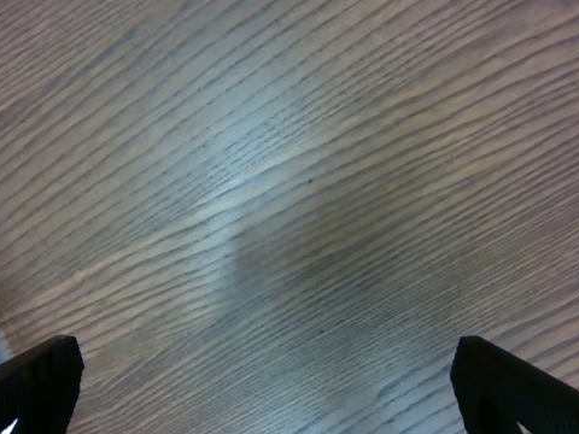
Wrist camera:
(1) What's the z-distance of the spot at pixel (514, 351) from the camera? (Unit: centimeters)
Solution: The camera is 25.9 cm from the spot at pixel (514, 351).
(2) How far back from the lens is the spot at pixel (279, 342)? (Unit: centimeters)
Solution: Close to 25.8 cm.
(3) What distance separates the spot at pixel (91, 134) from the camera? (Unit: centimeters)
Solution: Its depth is about 24.7 cm.
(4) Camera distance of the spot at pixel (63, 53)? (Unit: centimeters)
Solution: Its depth is about 24.3 cm.
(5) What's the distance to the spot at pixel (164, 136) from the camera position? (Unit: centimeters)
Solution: 24.7 cm, roughly.
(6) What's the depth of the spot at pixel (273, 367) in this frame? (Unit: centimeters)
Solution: The camera is 26.0 cm from the spot at pixel (273, 367).
